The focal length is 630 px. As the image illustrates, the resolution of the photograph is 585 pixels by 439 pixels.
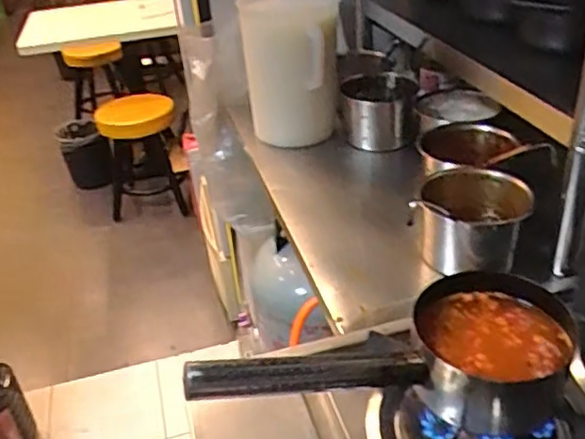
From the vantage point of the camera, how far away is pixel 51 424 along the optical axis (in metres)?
1.63

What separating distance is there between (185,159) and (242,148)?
114.6 centimetres

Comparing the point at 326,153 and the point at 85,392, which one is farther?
the point at 85,392

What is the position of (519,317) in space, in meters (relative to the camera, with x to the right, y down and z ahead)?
(0.219, 0.095, 0.606)

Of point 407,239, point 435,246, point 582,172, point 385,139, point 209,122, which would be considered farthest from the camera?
point 209,122

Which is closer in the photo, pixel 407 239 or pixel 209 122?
pixel 407 239

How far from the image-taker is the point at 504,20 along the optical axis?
111.1 centimetres

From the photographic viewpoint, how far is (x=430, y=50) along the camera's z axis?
1279 mm

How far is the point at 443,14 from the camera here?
3.931 feet

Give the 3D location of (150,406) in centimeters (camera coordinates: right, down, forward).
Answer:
(-37.3, 49.1, 165.8)

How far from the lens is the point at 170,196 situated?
2.68 metres

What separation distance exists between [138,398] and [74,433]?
0.574 ft

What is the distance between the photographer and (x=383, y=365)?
543 mm

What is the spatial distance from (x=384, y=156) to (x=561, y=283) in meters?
0.46

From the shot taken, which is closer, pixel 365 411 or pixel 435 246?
pixel 365 411

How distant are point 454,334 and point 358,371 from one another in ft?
0.36

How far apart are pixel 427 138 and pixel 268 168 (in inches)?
14.11

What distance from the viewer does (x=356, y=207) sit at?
118.6cm

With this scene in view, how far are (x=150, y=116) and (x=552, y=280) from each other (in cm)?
226.6

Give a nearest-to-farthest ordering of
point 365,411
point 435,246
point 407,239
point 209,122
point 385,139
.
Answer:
point 365,411 → point 435,246 → point 407,239 → point 385,139 → point 209,122

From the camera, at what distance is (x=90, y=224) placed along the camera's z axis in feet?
9.05

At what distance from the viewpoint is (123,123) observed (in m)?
2.64

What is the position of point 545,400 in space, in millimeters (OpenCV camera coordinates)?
(230, 165, 571)
